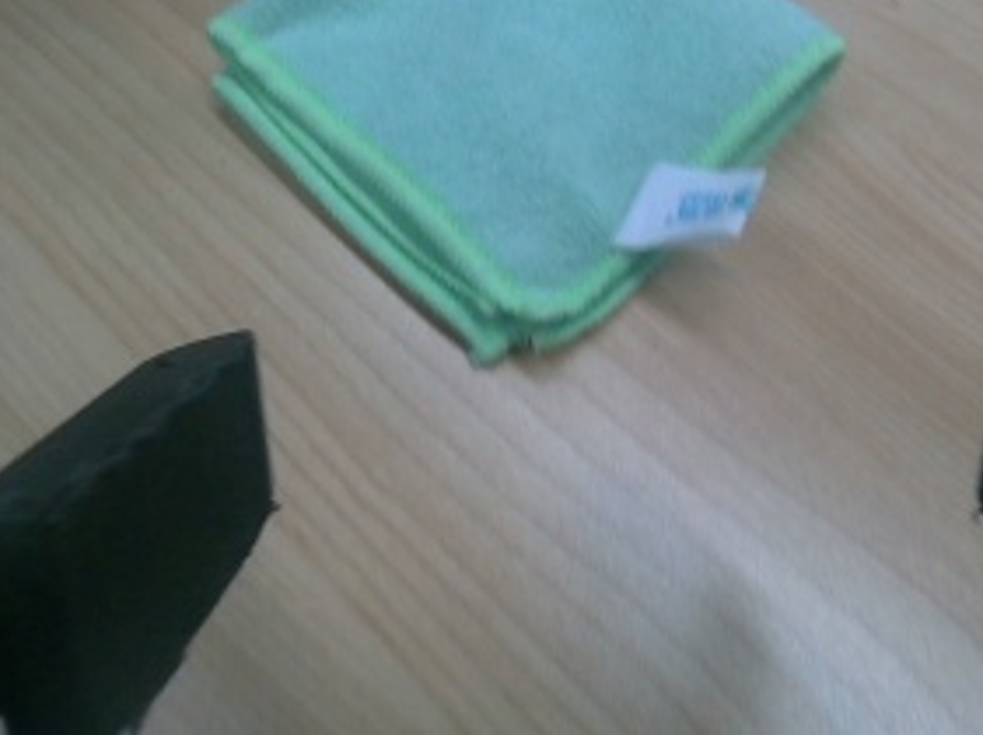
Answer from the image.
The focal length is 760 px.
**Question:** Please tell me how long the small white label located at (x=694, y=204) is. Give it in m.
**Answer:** 0.028 metres

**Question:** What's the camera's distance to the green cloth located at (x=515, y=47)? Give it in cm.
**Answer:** 20.6 centimetres

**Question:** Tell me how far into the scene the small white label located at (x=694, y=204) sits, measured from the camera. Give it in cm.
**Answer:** 17.7 centimetres

